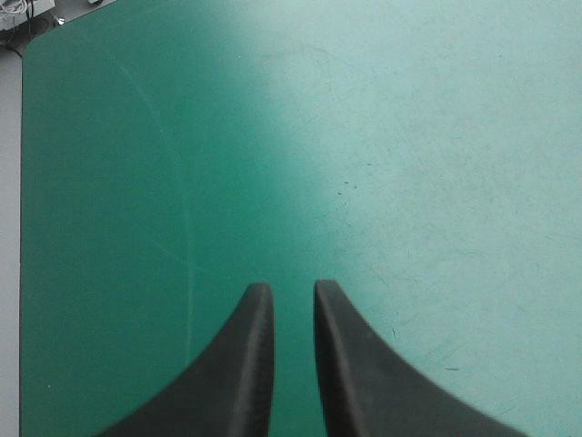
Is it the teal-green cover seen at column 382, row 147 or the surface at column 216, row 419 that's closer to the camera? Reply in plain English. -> Of the teal-green cover seen at column 382, row 147 and the surface at column 216, row 419, nearest the camera position is the surface at column 216, row 419.
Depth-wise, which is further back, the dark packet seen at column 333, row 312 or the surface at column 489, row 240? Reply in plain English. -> I can't see the dark packet here.
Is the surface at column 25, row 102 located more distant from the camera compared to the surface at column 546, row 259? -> yes
